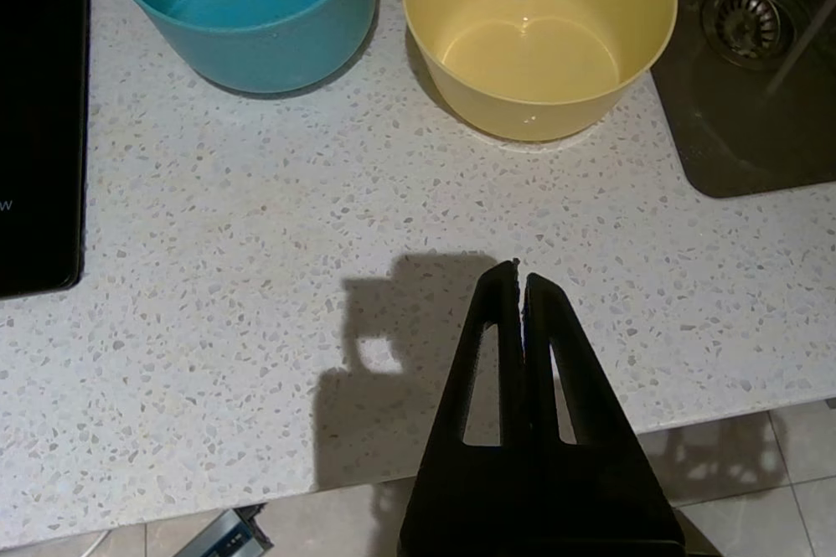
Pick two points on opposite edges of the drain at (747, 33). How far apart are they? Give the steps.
Actual span ≈ 5.0 cm
Edges: (705, 33), (794, 33)
Span in pixels = 794 − 705 = 89 px
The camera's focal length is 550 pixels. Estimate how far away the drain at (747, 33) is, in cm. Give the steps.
Depth = focal length × actual span / span in pixels = 550 × 5.0 / 89 = 30.9 cm
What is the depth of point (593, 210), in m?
0.275
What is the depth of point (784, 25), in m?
0.306
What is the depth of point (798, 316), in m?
0.259
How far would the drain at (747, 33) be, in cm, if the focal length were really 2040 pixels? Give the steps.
Depth = focal length × actual span / span in pixels = 2040 × 5.0 / 89 = 114.6 cm
